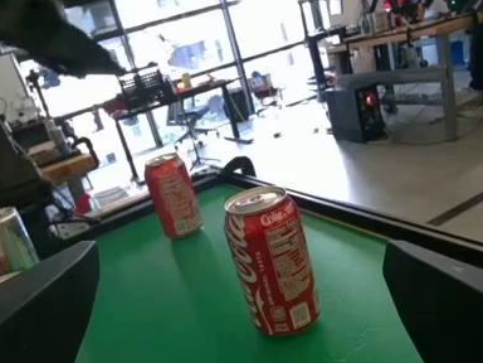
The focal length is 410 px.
Question: Which side would I find the silver can at pixel (8, 238) on relative to my fingers, left or right?
Answer: left

Question: With 0.4 m more along my pointing direction, would I still be short of the red cola can at pixel (274, 261)? Yes or no?
Answer: no

Question: Distance from the jaw tips to the silver can at pixel (8, 238) along the approach axis (metres)? Round it.
Answer: about 0.31 m

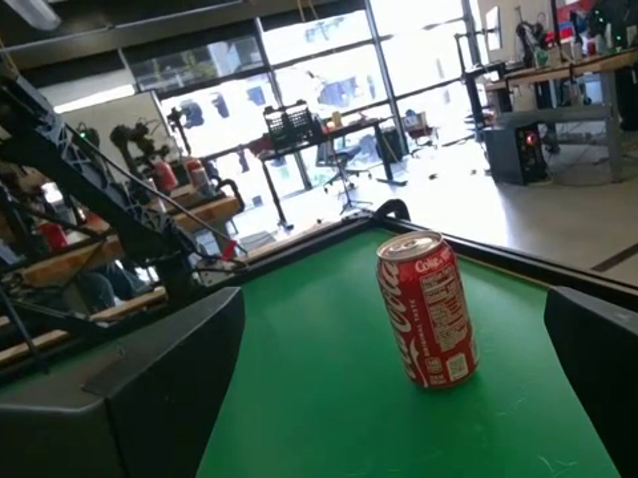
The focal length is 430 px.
Question: Which side would I find the red cola can on relative to my fingers, left or right?
Answer: right

Question: With 0.1 m more along my pointing direction, would I still be short of the red cola can? Yes or no?
Answer: yes

